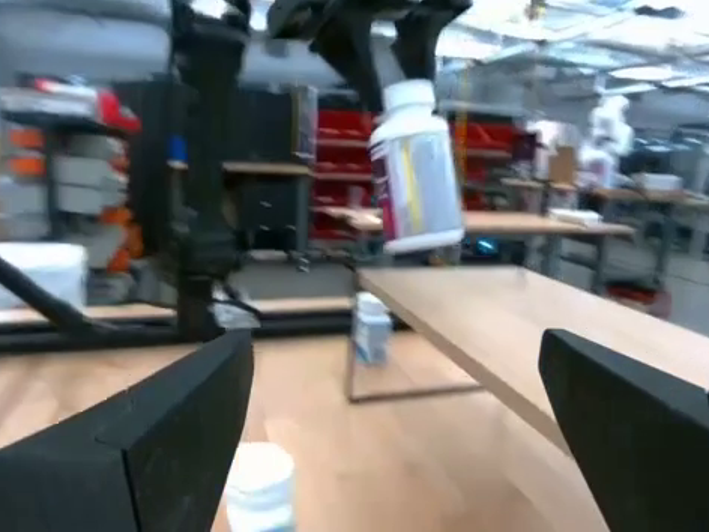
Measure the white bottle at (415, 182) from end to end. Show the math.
True size ≈ 13.4 cm
Opposite edges: (398, 83), (428, 250)
Size in the image = √((428 - 398)² + (250 - 83)²) = 170 px
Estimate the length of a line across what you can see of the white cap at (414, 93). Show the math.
True size ≈ 3.9 cm
Opposite edges: (383, 96), (432, 92)
Size in the image = √((432 - 383)² + (96 - 92)²) = 49 px
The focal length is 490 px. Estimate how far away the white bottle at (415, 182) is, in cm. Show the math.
Depth = focal length × true size / size in the image = 490 × 13.4 / 170 = 38.6 cm
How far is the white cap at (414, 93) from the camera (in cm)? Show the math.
Depth = focal length × true size / size in the image = 490 × 3.9 / 49 = 39.0 cm
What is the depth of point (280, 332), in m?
0.682
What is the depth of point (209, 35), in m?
0.548
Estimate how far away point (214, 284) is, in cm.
66.1
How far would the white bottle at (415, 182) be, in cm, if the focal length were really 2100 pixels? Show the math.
Depth = focal length × true size / size in the image = 2100 × 13.4 / 170 = 165.5 cm
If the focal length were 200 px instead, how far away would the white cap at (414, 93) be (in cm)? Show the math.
Depth = focal length × true size / size in the image = 200 × 3.9 / 49 = 15.9 cm
